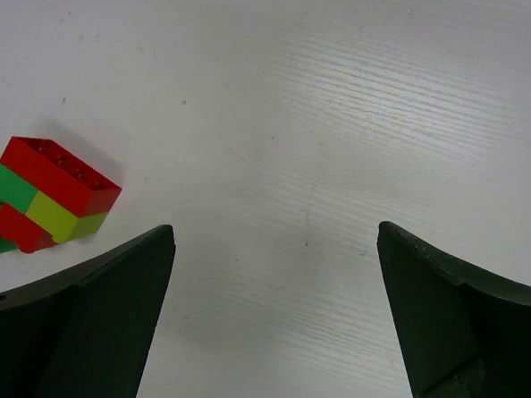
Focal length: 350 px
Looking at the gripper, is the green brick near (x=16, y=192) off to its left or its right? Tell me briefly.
I'm going with left.
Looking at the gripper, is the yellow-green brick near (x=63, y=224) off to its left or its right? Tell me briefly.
I'm going with left.
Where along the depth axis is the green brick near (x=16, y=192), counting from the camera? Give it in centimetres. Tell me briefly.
21.9 cm.
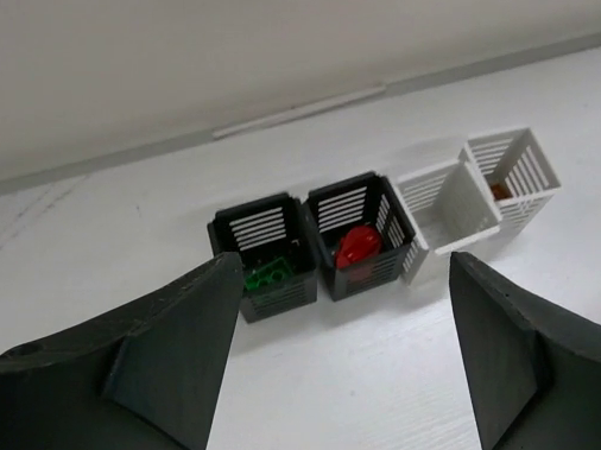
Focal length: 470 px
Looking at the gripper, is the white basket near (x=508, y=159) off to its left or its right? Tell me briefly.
I'm going with right.
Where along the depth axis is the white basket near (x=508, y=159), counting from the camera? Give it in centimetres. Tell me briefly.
53.4 cm.
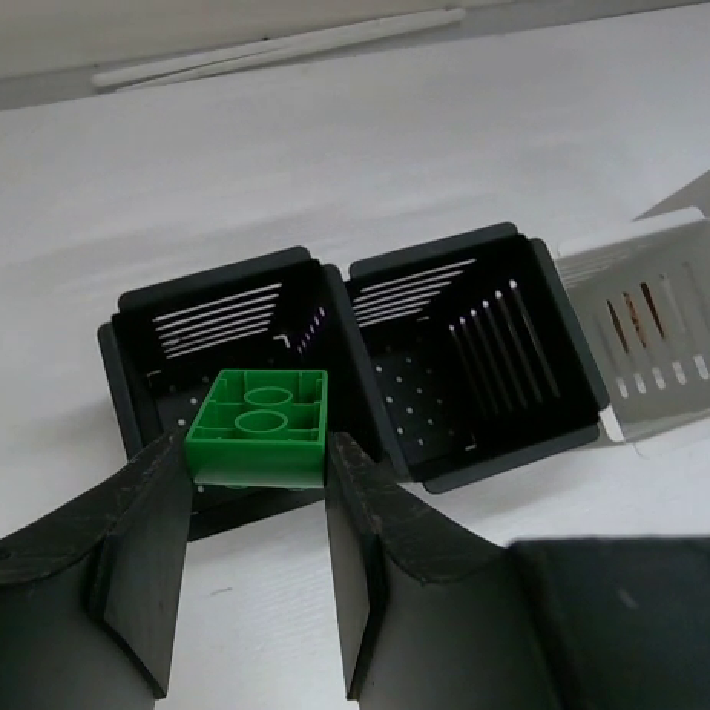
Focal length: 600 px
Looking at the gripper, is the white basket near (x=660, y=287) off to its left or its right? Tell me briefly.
I'm going with right.
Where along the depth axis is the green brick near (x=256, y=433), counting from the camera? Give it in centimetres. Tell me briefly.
14.1 cm.
